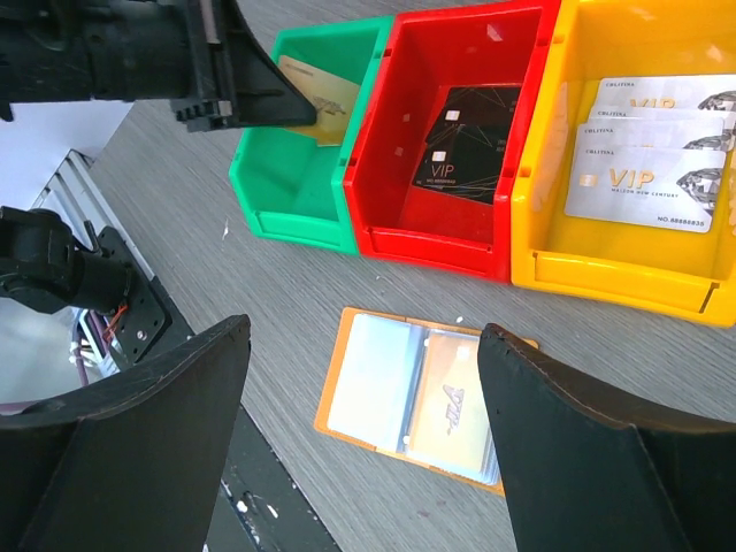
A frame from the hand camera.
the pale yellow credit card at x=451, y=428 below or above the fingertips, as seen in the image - below
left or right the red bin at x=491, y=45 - right
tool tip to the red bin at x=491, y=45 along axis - 256 mm
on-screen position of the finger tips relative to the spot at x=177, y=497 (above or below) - above
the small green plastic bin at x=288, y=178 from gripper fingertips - 306 mm
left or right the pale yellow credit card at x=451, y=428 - right
